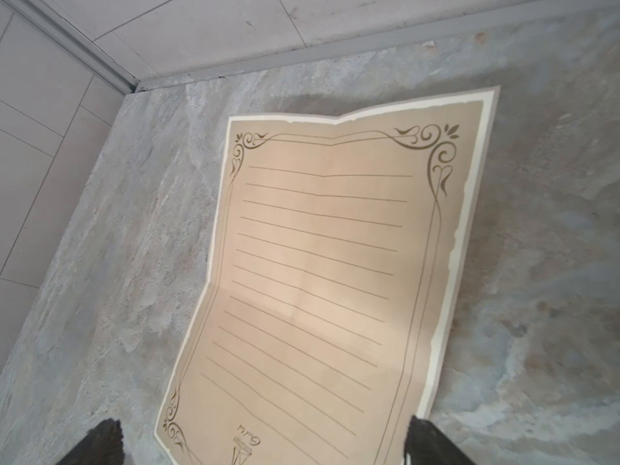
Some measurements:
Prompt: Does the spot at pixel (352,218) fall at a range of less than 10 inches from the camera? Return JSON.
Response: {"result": true}

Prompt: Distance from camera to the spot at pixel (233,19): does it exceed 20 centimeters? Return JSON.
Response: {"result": true}

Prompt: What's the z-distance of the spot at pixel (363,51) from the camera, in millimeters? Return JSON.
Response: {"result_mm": 293}

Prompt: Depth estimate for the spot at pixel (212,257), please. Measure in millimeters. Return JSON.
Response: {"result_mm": 275}

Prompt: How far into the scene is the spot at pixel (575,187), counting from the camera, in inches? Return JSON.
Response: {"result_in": 7.0}

